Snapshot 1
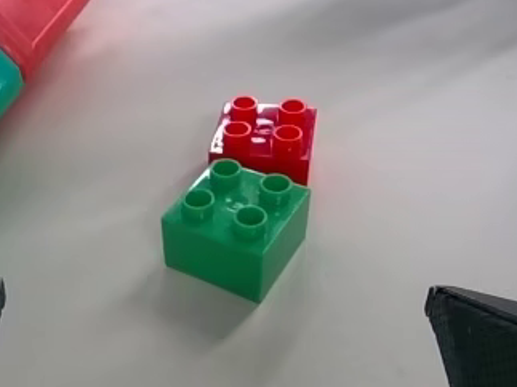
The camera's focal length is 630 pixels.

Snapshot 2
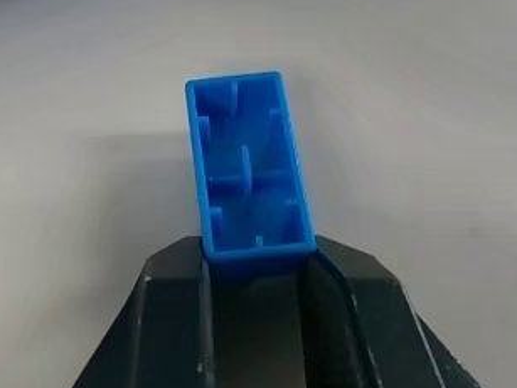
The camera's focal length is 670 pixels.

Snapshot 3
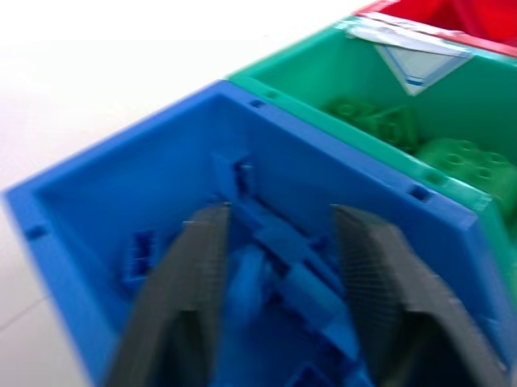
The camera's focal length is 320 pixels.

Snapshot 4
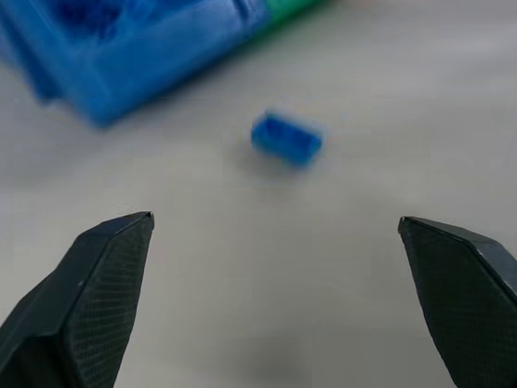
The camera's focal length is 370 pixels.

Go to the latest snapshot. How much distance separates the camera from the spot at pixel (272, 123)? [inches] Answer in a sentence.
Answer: That's 6.9 inches.
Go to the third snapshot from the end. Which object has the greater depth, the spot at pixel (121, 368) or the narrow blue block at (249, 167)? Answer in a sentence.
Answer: The more distant is the narrow blue block at (249, 167).
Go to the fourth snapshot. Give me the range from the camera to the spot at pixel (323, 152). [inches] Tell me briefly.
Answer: Somewhere near 6.5 inches.
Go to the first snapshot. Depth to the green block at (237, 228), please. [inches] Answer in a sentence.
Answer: It's 6.7 inches away.
